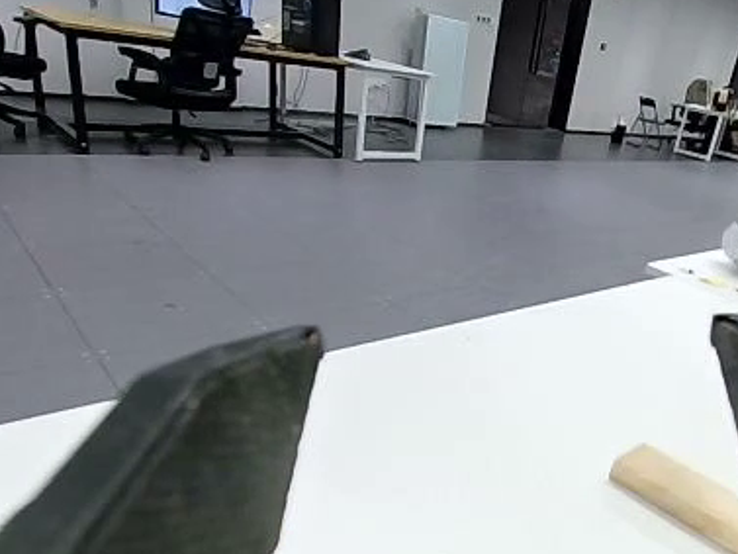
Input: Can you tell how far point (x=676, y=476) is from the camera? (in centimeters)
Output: 35.7 centimeters
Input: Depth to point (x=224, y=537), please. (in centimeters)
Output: 7.3 centimeters
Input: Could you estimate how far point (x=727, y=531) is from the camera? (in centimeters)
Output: 31.4 centimeters
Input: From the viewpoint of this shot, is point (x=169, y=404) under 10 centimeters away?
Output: yes
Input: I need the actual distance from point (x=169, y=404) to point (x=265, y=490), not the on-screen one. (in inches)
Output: 0.9 inches
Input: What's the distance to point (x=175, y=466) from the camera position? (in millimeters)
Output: 66 millimeters
